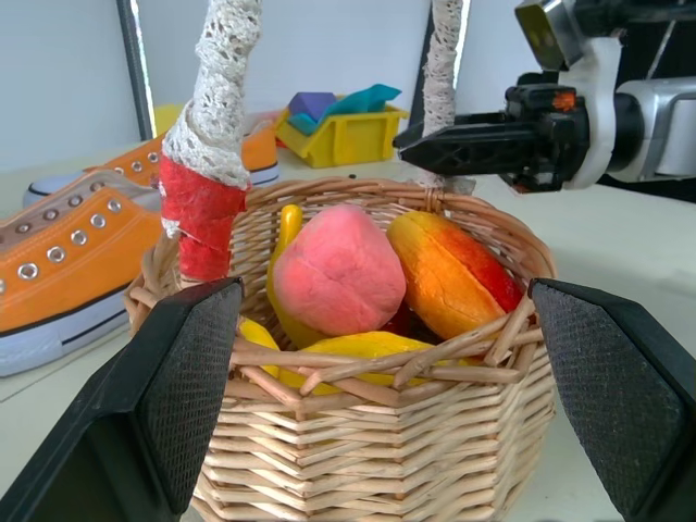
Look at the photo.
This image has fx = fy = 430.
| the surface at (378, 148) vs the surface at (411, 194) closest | The surface at (411, 194). |
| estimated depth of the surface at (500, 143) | 0.227 m. |
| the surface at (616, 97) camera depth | 0.232 m. |
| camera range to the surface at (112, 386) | 0.060 m. |
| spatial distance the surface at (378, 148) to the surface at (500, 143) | 0.491 m. |
